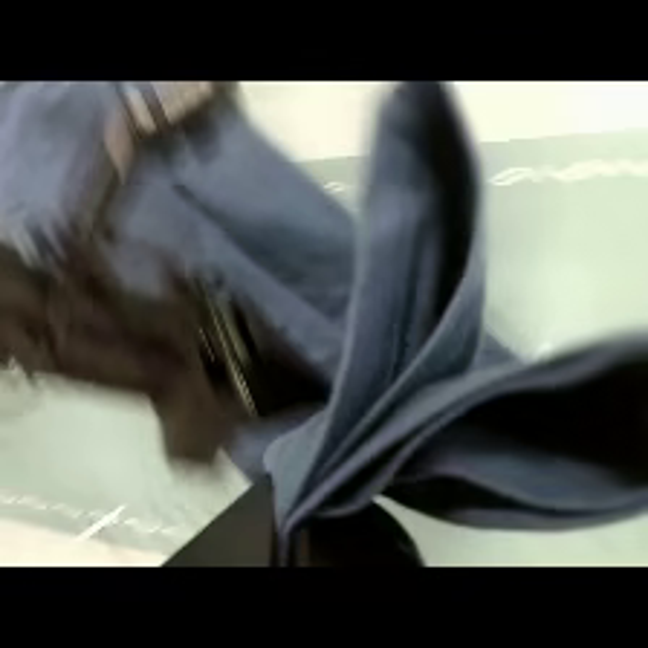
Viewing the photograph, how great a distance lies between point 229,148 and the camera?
0.41m

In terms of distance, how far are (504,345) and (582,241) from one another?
67 millimetres

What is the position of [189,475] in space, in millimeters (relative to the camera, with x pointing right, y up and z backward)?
(-64, -81, -465)

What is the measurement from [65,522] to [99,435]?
0.08 meters

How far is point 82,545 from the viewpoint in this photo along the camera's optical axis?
51.6 centimetres

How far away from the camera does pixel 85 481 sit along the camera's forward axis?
51.1cm

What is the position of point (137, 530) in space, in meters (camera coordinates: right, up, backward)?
(-0.107, -0.127, -0.493)

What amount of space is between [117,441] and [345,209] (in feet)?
0.80

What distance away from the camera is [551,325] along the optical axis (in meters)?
0.36

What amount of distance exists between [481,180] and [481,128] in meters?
0.03

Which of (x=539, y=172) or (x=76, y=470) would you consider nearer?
(x=539, y=172)

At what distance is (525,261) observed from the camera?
1.188ft

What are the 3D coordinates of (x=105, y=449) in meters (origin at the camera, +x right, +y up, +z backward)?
(-0.132, -0.068, -0.500)

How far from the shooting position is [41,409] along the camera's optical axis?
522 mm

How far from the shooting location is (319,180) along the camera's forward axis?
0.41 meters

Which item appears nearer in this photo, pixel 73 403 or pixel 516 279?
pixel 516 279

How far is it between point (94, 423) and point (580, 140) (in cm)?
37.3

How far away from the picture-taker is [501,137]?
0.36m

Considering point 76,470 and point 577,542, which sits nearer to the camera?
point 577,542

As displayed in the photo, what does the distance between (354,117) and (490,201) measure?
0.318 feet

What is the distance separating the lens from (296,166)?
1.362 feet
